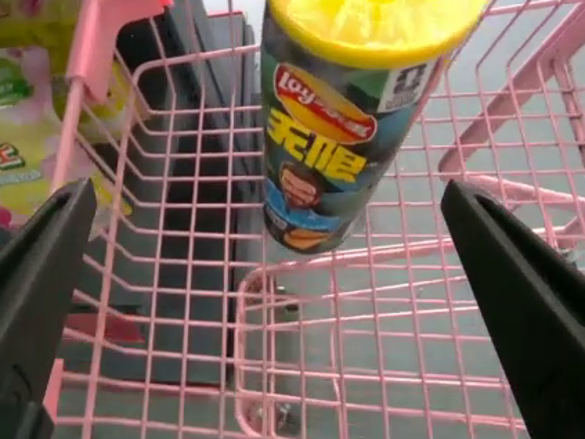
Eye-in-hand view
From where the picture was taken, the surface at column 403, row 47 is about 0.139 m away.
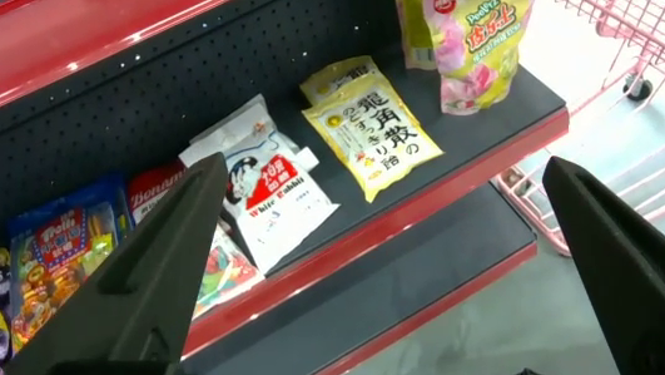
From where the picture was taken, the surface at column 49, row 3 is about 0.213 m away.
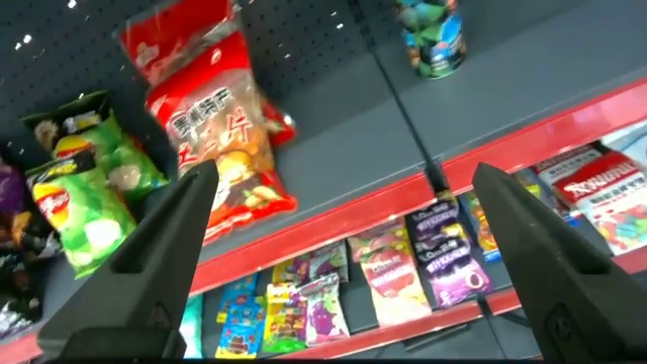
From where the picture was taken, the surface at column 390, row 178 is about 0.371 m away.
